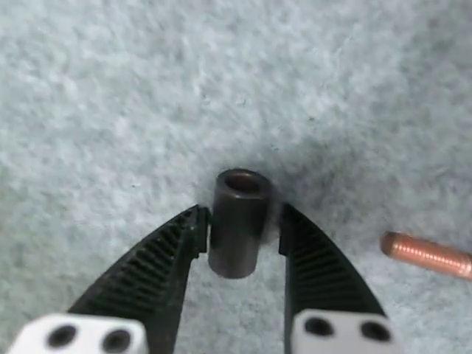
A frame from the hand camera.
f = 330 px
What is the maximum extent of the upright sleeve?
A: 4.3 centimeters B: 7.8 centimeters
A
What width must the gripper clear to close on the upright sleeve?
2.0 centimeters
How far from the camera would you say the upright sleeve is?
A: 5.6 centimeters B: 24.4 centimeters C: 11.6 centimeters D: 51.0 centimeters
C
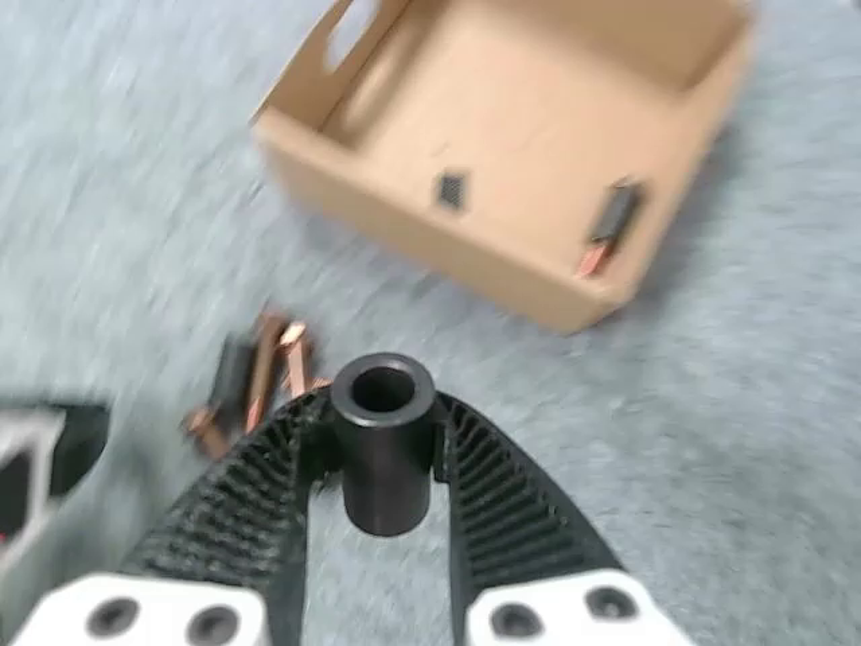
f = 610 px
What width must the gripper clear to close on the sleeve?
A: 2.0 centimeters B: 4.2 centimeters C: 1.0 centimeters
A
How far from the camera would you say the sleeve is?
A: 12.2 centimeters B: 8.6 centimeters
A
